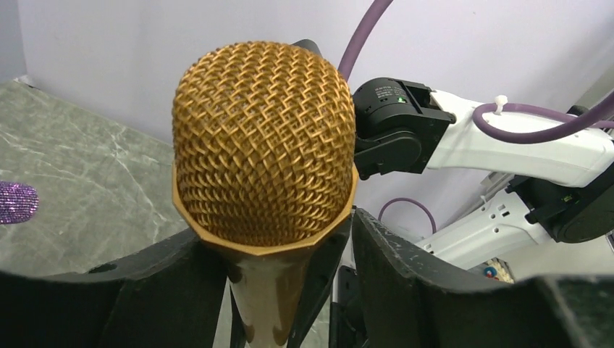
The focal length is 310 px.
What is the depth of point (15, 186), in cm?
27.1
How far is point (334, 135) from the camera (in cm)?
8.3
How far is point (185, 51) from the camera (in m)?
0.577
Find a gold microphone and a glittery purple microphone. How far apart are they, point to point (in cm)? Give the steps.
Gold microphone: pixel (265, 174), depth ≈ 7.8 cm
Glittery purple microphone: pixel (18, 193), depth ≈ 26.7 cm
Difference across the image ≈ 23.9 cm
Depth difference = 26.7 − 7.8 = 18.9 cm
Straight-line distance = √(difference across the image² + depth difference²) = √(23.9² + 18.9²) = 30.5 cm
